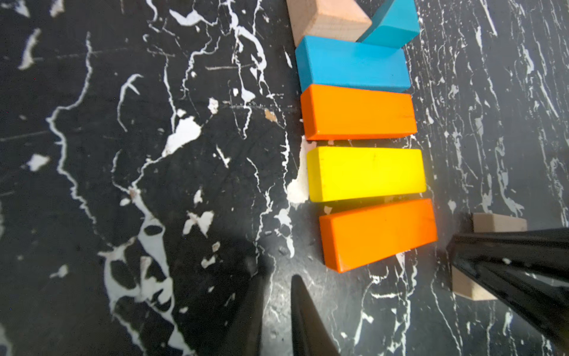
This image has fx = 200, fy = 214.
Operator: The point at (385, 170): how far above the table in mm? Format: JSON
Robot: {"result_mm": 18}
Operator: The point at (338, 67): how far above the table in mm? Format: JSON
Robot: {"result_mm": 15}
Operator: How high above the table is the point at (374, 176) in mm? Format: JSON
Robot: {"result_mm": 18}
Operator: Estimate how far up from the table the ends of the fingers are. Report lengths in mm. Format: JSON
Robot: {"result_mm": 15}
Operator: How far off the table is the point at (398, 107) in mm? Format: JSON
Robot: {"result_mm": 15}
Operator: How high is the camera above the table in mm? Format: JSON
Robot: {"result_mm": 110}
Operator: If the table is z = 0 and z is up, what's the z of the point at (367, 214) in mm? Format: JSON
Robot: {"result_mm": 17}
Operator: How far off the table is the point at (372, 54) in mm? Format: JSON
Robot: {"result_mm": 15}
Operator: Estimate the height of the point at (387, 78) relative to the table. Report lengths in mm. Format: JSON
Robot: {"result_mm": 15}
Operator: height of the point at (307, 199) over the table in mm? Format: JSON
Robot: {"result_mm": 0}
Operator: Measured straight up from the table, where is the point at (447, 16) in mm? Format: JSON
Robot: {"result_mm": 0}
